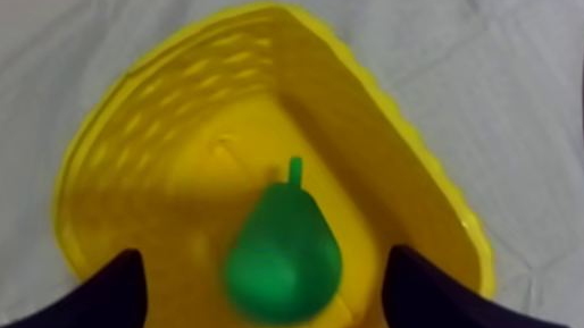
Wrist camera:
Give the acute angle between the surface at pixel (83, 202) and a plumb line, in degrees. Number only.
7

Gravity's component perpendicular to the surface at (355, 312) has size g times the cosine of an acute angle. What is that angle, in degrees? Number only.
2

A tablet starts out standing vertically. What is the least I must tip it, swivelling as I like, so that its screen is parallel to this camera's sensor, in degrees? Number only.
79

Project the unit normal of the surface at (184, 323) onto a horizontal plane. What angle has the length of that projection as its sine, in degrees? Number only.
81

